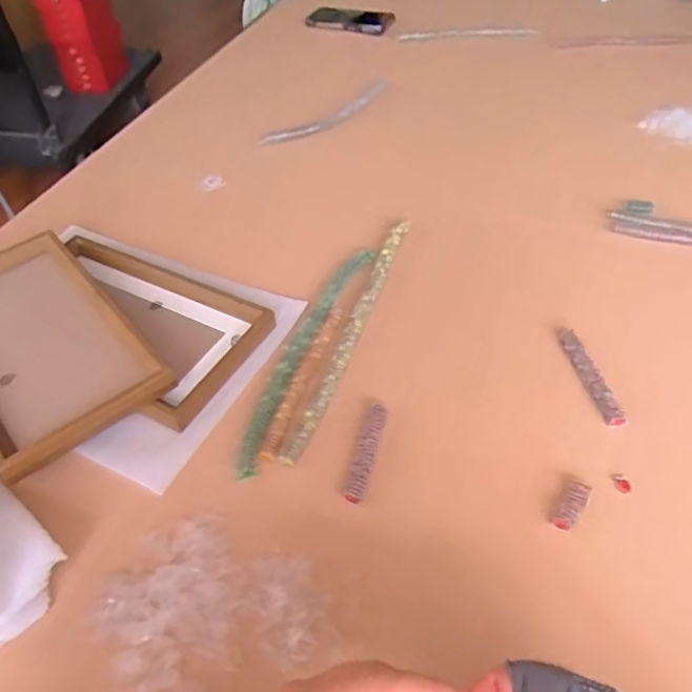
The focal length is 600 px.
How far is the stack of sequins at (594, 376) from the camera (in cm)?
54.6
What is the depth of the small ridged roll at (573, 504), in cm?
46.5
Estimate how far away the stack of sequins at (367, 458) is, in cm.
49.9
